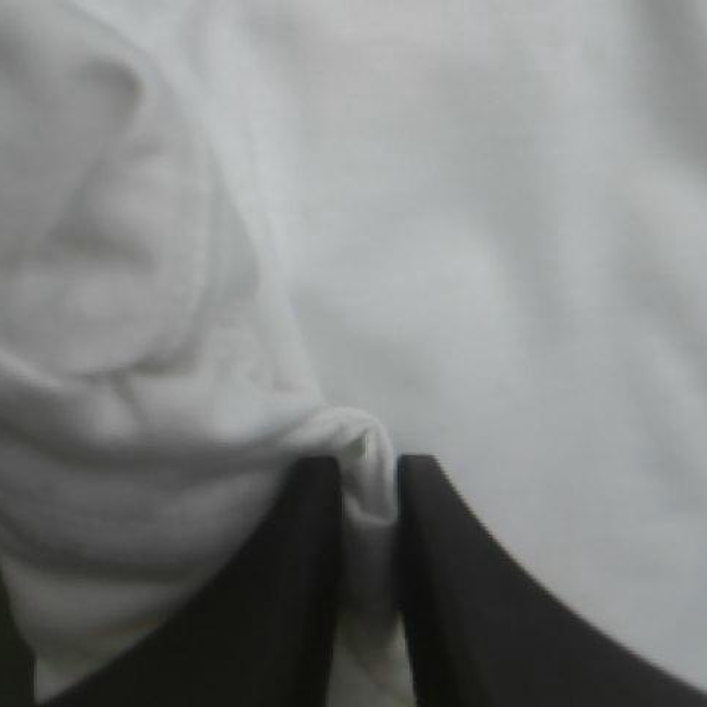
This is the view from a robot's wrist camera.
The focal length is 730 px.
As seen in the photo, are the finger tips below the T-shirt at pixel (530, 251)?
yes
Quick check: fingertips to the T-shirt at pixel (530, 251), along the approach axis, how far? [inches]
1.1 in
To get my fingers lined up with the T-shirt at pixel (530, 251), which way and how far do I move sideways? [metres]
0.029 m to the right
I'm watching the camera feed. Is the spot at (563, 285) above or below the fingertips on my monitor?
above
